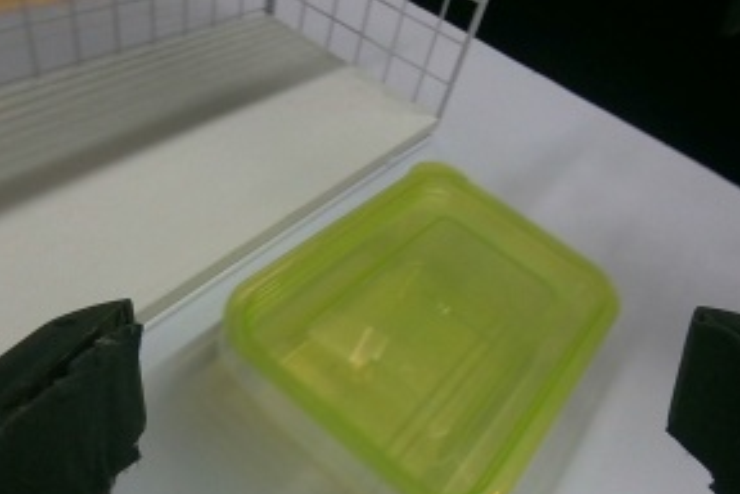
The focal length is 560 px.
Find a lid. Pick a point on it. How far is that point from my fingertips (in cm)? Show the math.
Where the fingertips would meet: pixel (402, 343), depth ≈ 11.4 cm
Lid: pixel (425, 322), depth ≈ 26.8 cm
Forward = object depth − fingertip depth = 26.8 − 11.4 = 15.4 cm
Right of the fingertips ≈ 2.4 cm
Down from the fingertips ≈ 0.0 cm
Total distance = √(forward² + right² + down²) = √(15.4² + 2.4² + 0.0²) = 15.6 cm
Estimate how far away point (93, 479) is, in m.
0.074
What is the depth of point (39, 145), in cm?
26.4
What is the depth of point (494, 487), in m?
0.174
